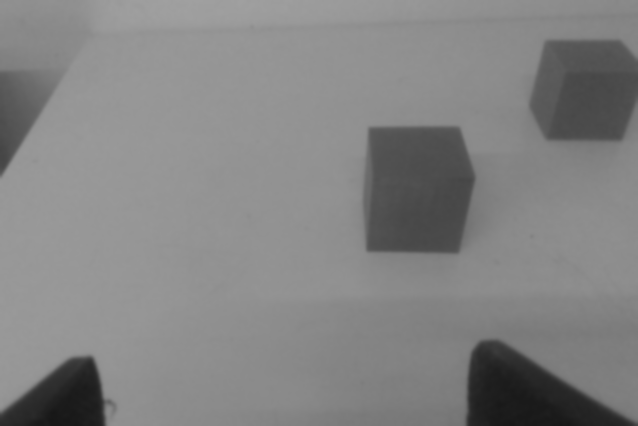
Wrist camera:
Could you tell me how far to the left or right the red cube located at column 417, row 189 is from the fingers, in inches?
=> right 2.7
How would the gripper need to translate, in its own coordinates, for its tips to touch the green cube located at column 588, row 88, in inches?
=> right 7.7 / up 0.7 / forward 11.2
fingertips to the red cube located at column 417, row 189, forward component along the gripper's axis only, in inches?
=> 7.1
